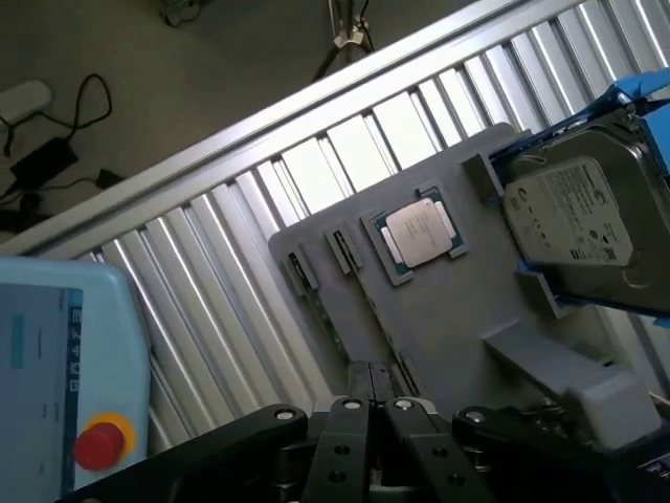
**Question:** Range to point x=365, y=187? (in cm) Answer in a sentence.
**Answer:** The distance from the camera to point x=365, y=187 is 32.4 cm.

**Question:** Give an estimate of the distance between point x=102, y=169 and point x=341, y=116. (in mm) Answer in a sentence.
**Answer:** The straight-line distance between point x=102, y=169 and point x=341, y=116 is 1108 mm.

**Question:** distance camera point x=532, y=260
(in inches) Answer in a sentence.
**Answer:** The camera sees point x=532, y=260 at a depth of 11.8 in.

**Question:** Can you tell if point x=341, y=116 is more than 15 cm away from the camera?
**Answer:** Yes.

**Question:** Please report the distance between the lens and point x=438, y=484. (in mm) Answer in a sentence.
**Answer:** Point x=438, y=484 appears at a camera distance of 72 mm.

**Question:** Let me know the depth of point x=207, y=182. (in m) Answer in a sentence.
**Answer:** Point x=207, y=182 lies at roughly 0.326 m from the camera.

